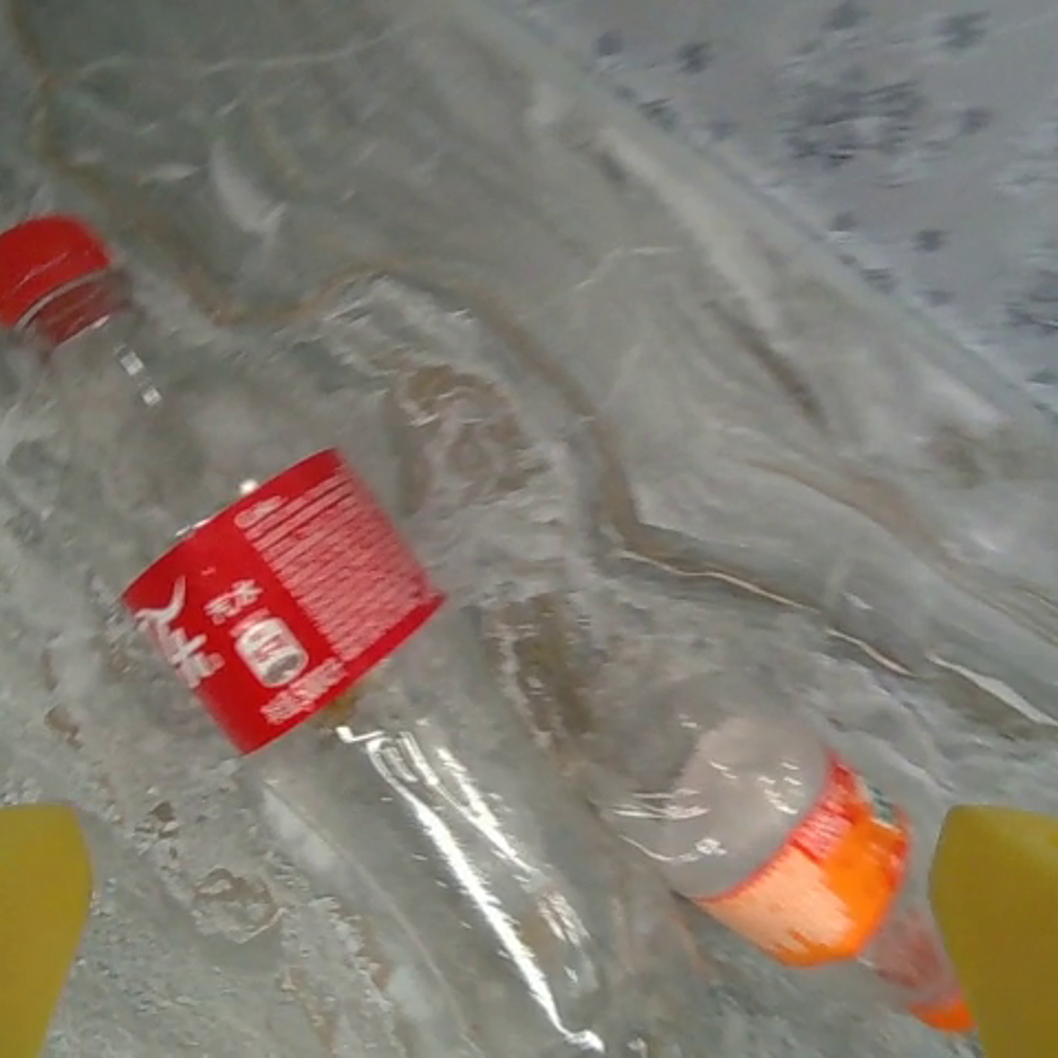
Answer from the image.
The real width of the red label at (x=296, y=589) is roughly 2.2 inches.
The red cap at (x=51, y=252) has a depth from the camera of 7.6 inches.
